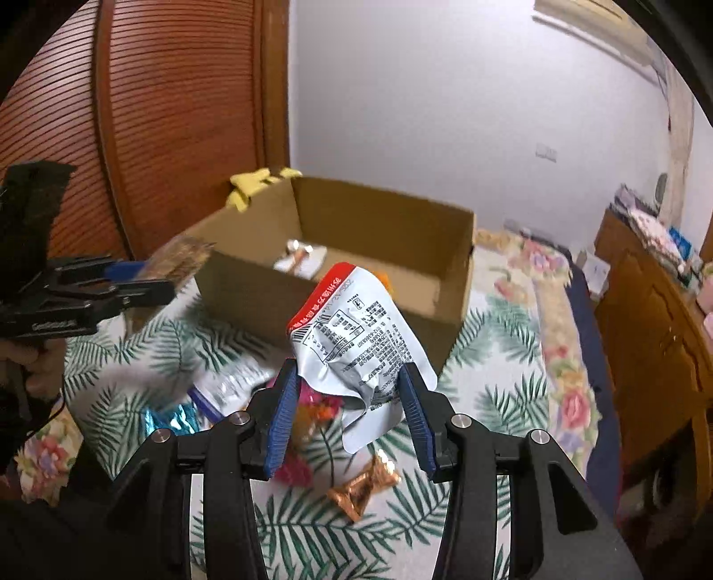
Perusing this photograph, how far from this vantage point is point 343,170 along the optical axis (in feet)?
6.71

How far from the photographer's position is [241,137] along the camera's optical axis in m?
0.96

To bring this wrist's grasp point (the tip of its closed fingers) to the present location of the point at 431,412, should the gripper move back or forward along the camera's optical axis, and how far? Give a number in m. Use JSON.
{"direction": "back", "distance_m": 0.047}

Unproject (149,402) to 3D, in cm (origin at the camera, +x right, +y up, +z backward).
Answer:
(-22.8, -12.2, -23.6)

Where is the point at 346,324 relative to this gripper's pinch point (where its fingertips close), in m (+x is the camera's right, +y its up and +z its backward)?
(-0.003, 0.024, 0.008)

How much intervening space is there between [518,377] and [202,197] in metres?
1.10

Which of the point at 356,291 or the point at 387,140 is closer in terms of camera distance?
the point at 356,291

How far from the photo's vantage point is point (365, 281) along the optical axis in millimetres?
138

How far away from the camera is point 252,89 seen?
0.88 m

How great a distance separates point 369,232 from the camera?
43.3 centimetres

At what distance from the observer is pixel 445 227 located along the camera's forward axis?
0.38 metres

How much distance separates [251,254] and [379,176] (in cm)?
183.3

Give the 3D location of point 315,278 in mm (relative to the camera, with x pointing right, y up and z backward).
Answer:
(-50, 26, -411)

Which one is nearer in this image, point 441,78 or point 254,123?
point 254,123

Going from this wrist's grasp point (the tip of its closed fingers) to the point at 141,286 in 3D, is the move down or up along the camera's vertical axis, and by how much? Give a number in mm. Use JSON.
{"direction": "up", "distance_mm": 43}

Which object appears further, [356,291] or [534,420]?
[534,420]

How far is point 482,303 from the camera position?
385 millimetres

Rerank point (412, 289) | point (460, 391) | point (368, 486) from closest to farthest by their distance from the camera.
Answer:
point (368, 486) < point (460, 391) < point (412, 289)

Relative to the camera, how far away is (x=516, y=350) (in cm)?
31.6

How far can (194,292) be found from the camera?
0.38 meters

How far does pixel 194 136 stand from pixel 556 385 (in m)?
1.38

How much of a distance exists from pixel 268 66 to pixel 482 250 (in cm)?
125.1

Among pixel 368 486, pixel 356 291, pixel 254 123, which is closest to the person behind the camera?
pixel 356 291

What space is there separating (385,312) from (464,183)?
195.4 cm

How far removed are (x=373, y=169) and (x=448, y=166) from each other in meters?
0.58

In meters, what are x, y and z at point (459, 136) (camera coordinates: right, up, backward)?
(0.744, 1.076, -1.523)

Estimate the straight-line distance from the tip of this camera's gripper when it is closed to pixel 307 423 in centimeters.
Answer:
12.6
